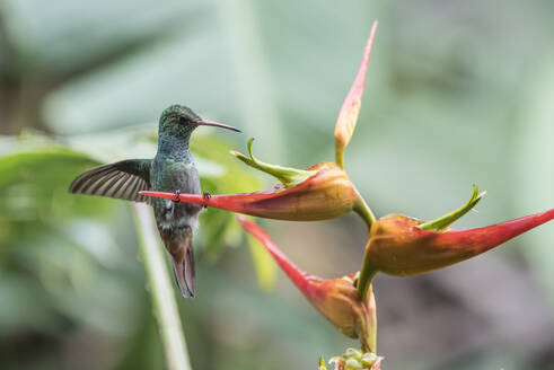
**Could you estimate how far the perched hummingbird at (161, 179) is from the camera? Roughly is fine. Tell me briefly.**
From where the picture was taken, the perched hummingbird at (161, 179) is about 50 centimeters away.

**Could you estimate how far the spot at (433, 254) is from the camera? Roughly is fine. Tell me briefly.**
From where the picture was taken, the spot at (433, 254) is about 52 centimeters away.

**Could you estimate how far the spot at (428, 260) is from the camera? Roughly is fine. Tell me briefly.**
From where the picture was taken, the spot at (428, 260) is about 52 centimeters away.

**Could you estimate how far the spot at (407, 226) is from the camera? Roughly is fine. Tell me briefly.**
From where the picture was taken, the spot at (407, 226) is about 53 centimeters away.

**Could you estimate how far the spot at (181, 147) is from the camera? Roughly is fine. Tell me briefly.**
From where the picture was taken, the spot at (181, 147) is about 50 centimeters away.

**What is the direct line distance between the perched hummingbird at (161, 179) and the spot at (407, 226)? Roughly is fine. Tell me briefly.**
The distance from the perched hummingbird at (161, 179) to the spot at (407, 226) is 13 centimeters.

